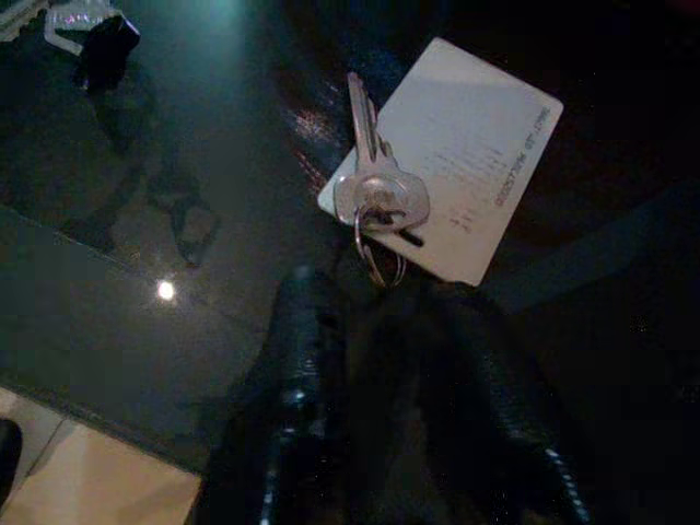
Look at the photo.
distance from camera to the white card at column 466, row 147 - 14.6 centimetres
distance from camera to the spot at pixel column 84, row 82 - 11.7 centimetres
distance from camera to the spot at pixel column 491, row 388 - 6.4 centimetres
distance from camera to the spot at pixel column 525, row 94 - 15.8 centimetres
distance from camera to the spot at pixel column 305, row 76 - 14.5 centimetres
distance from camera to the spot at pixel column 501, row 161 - 14.6 centimetres
